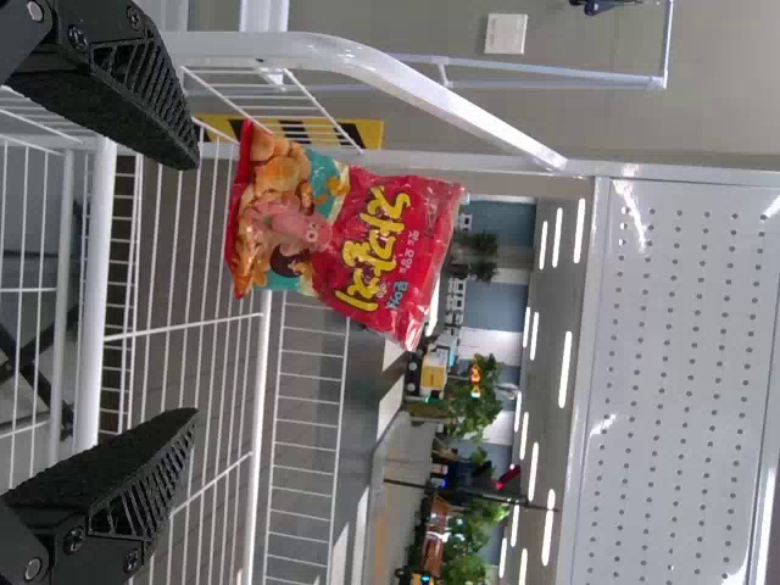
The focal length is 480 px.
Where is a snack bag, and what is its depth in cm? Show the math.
Location: (336, 232)
Endpoints: (231, 206), (439, 269)
Apparent size = √((439 − 231)² + (269 − 206)²) = 217 px
True size ≈ 21.1 cm
Distance from the camera = focal length × true size ÷ apparent size = 480 × 21.1 ÷ 217 = 46.7 cm
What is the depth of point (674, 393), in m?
0.47
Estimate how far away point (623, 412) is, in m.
0.48
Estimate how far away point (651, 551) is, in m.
0.48
